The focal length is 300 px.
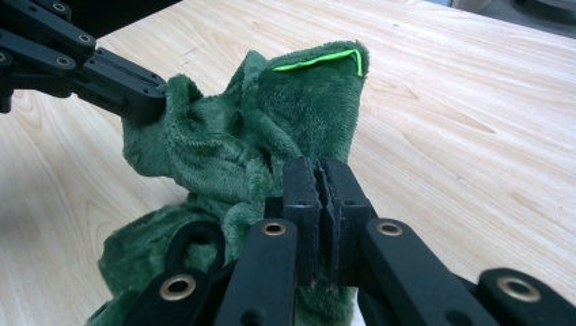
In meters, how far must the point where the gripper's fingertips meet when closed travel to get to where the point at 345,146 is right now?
0.020

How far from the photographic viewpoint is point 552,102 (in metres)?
0.266

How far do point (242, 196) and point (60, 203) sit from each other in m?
0.202

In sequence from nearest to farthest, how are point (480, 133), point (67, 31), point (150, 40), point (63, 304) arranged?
1. point (67, 31)
2. point (63, 304)
3. point (480, 133)
4. point (150, 40)

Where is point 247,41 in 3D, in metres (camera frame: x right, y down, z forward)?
(-0.052, -0.158, 0.384)

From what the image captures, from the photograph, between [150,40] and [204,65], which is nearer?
[204,65]

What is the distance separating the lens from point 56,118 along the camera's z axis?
0.324m

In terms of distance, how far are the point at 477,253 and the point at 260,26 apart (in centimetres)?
36.6

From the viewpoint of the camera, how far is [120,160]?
27.4cm

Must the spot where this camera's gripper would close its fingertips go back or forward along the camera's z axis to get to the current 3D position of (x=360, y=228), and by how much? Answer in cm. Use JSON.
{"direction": "back", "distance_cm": 3.7}

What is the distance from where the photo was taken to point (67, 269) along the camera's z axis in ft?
0.698

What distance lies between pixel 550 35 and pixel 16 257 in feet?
1.811

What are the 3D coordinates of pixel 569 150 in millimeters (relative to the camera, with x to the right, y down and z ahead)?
(224, -10, 233)

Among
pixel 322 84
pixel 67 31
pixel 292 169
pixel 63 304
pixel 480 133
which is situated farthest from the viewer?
pixel 480 133

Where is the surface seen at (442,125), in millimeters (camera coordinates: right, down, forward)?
(137, -33, 261)

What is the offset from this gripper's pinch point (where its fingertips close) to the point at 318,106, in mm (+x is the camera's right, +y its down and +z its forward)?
(4, -29, 5)

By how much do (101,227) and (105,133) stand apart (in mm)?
113

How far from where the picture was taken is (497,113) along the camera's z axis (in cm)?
26.5

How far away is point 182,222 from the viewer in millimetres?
197

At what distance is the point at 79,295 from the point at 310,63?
0.705 feet

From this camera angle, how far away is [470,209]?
209 millimetres

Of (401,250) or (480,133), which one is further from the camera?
(480,133)

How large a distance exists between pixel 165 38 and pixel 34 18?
0.296 meters

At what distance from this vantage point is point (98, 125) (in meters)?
0.310

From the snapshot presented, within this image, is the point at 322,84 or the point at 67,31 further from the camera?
the point at 67,31

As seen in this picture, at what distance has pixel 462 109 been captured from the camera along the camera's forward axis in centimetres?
27.1

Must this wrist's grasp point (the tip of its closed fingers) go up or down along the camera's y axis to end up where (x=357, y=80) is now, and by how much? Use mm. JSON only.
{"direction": "up", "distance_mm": 41}
